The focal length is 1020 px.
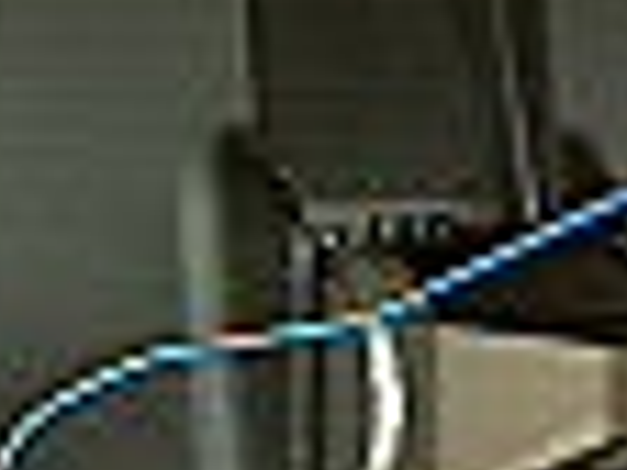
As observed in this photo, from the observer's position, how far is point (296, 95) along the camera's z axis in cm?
53.4

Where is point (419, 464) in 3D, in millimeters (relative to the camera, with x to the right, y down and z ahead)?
(41, 91, 405)

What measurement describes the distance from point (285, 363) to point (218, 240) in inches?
2.52

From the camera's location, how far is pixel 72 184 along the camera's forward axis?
1.456 feet

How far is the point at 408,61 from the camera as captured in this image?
575 millimetres

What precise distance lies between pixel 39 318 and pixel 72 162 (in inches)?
2.80

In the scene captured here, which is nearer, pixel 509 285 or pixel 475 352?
pixel 475 352

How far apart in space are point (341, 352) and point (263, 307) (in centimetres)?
4.4

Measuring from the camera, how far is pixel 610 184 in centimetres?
59.5

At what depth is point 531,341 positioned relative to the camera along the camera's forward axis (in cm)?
36.6

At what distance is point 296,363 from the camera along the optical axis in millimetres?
441

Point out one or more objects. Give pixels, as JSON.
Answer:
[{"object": "blue cable", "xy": [207, 352]}]

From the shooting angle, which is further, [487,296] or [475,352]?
[487,296]

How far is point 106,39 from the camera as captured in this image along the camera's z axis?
0.46 m

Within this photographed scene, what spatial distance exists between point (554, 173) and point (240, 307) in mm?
224

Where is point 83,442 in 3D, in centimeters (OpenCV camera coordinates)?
(-10.0, 9.0, 43.3)

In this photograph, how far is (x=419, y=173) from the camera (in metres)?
0.57
